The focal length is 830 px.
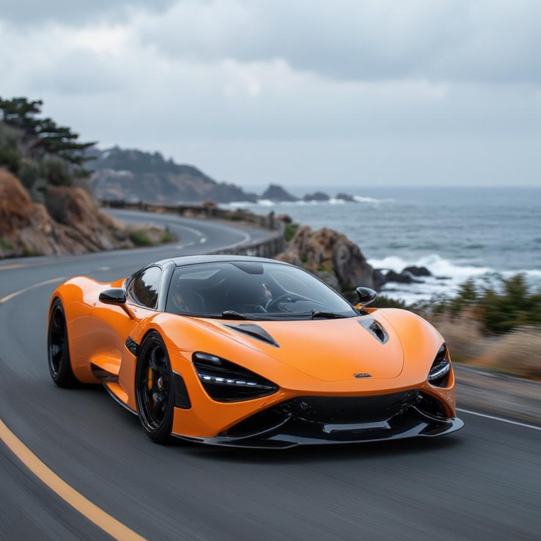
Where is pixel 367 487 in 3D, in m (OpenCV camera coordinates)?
(0.55, 1.24, 4.77)

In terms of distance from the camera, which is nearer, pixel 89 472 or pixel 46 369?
pixel 89 472

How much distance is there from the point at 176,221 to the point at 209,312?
51.5 meters

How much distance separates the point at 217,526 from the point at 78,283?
467 cm

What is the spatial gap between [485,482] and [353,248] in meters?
27.7

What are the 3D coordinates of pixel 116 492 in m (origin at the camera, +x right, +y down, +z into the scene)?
(-0.88, 1.26, 4.72)

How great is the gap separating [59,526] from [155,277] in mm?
3062

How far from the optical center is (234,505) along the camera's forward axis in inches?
176

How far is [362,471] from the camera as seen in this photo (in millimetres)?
5054

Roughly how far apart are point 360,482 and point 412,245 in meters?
64.0

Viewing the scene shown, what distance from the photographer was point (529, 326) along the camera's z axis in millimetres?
10118

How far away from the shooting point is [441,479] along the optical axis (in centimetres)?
495

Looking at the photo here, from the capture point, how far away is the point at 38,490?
4.73m

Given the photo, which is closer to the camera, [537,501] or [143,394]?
[537,501]

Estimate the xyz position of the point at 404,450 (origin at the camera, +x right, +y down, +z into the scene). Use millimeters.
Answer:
(885, 1188, 5493)

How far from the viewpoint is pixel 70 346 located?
304 inches

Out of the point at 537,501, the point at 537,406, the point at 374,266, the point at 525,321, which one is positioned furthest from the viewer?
the point at 374,266

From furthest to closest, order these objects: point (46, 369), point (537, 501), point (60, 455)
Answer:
point (46, 369) → point (60, 455) → point (537, 501)

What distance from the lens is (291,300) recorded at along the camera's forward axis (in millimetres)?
6604

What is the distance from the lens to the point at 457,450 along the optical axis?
5.63 m

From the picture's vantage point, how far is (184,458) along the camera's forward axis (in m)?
5.35

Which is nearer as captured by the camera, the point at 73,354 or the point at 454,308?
the point at 73,354

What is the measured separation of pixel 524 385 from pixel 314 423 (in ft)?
11.1
